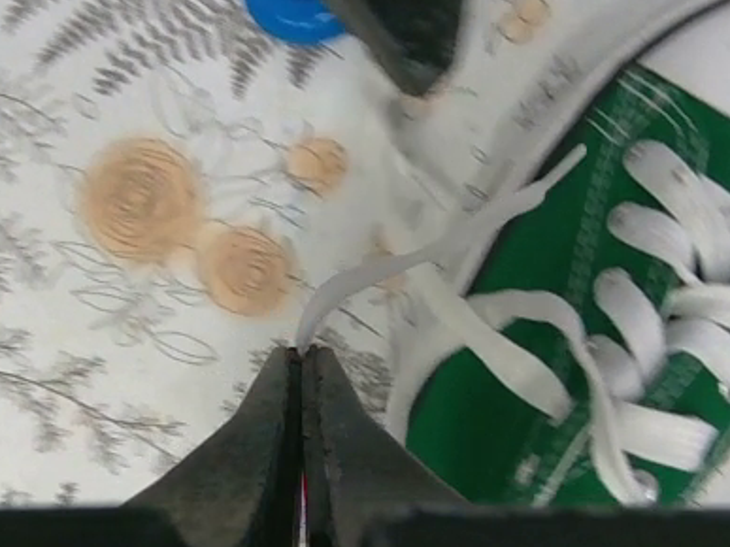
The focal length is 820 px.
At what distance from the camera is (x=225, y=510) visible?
7.7 cm

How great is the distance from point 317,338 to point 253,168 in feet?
0.186

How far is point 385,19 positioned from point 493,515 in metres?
0.142

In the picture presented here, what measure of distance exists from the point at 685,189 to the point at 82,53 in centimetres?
18.5

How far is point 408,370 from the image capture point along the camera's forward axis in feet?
0.788

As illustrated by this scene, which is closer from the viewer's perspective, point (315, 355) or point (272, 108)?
point (315, 355)

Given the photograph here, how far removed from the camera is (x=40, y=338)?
0.254m

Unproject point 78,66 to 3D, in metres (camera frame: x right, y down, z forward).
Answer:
(-0.093, -0.067, 0.258)

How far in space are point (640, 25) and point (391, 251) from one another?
0.333 feet

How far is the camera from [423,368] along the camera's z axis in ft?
0.747

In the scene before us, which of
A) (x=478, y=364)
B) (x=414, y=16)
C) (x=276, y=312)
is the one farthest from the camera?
(x=276, y=312)

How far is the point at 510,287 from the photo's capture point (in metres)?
0.218

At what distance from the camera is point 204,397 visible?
9.89 inches

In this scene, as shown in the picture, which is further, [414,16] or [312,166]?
[312,166]

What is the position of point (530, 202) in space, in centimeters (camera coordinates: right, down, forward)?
(4.4, -1.9, 22.3)

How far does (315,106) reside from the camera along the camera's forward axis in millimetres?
254

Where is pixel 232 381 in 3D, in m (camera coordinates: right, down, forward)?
(-0.041, 0.034, 0.251)

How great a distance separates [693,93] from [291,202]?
0.381ft

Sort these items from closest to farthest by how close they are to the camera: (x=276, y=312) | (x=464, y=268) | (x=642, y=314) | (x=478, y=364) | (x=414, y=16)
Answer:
(x=414, y=16)
(x=642, y=314)
(x=478, y=364)
(x=464, y=268)
(x=276, y=312)

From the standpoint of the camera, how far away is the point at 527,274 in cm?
21.7

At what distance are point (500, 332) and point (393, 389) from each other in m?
0.052

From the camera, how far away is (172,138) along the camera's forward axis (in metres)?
0.255
